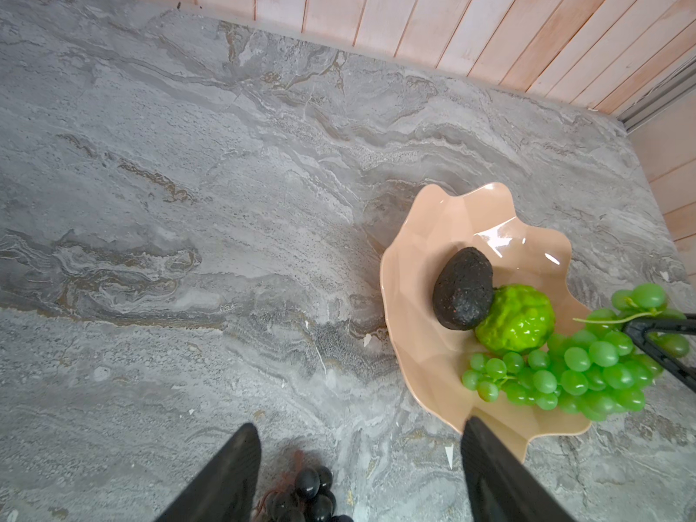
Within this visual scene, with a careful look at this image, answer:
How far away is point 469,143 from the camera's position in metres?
0.430

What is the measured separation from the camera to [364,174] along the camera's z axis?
357mm

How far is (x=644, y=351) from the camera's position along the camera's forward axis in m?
0.217

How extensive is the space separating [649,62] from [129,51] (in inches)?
32.27

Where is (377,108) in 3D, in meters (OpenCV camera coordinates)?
(0.041, -0.191, 0.399)

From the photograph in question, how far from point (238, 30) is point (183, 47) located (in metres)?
0.071

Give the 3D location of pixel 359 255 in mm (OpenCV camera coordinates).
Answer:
(14, -5, 321)

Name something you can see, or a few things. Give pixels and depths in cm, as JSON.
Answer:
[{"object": "bright green knobbly fruit", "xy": [516, 317], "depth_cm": 26.8}]

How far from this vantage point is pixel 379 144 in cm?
38.0

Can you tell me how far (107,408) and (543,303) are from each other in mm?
377

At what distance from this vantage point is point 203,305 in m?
0.263

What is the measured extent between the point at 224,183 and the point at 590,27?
0.601 m

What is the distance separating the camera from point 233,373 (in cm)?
25.2

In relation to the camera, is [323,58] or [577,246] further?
[577,246]

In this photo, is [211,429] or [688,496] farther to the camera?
[688,496]

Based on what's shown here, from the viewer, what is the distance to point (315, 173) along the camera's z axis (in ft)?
1.110

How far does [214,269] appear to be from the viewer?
0.275 meters

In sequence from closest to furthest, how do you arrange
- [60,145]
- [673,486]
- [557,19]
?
[60,145] < [673,486] < [557,19]
